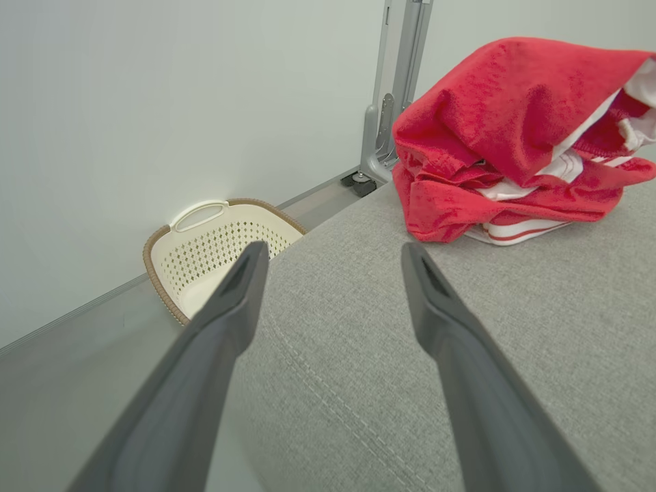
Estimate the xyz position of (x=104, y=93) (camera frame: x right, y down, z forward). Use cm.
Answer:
(-29.5, -20.2, 42.1)

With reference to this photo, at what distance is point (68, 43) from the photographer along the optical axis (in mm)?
367

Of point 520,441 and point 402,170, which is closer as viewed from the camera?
point 520,441

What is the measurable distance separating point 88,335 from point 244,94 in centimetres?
50.6

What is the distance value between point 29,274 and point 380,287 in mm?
517

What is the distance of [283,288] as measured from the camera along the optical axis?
0.868 ft

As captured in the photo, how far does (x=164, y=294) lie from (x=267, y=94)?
39.4cm

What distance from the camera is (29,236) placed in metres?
0.44

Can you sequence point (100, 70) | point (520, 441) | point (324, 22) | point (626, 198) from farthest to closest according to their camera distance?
point (324, 22) > point (100, 70) > point (626, 198) > point (520, 441)

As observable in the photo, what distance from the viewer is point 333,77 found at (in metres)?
0.71

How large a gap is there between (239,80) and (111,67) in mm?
197

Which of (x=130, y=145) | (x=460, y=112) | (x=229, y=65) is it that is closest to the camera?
(x=460, y=112)

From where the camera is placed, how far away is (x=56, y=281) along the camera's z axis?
0.49m

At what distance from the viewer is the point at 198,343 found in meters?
0.07

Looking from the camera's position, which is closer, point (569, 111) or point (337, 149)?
point (569, 111)

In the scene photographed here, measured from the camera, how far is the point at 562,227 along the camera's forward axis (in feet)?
0.93

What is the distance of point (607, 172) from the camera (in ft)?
0.85

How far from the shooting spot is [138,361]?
0.55 metres

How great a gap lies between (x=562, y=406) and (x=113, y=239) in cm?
59.2

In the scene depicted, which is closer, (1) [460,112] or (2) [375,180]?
(1) [460,112]

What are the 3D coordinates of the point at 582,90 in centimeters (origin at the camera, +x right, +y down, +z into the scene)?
(14.8, -9.0, 18.8)

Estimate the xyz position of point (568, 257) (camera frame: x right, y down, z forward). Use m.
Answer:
(0.185, 0.009, 0.257)

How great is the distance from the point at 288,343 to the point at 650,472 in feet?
0.67
